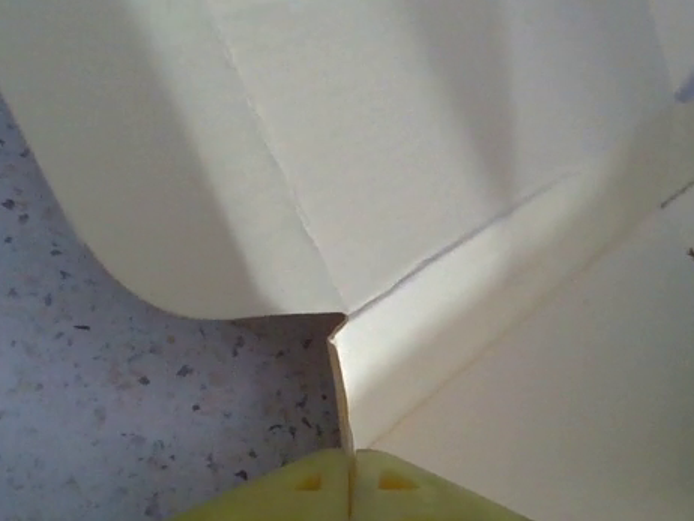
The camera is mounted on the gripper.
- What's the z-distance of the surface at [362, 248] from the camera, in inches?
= 4.4
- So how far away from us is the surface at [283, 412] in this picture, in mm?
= 137
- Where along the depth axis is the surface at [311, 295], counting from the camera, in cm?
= 10.4
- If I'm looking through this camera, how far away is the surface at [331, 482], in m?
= 0.078
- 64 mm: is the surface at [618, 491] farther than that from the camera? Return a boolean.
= true
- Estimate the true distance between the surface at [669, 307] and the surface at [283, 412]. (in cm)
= 12.6
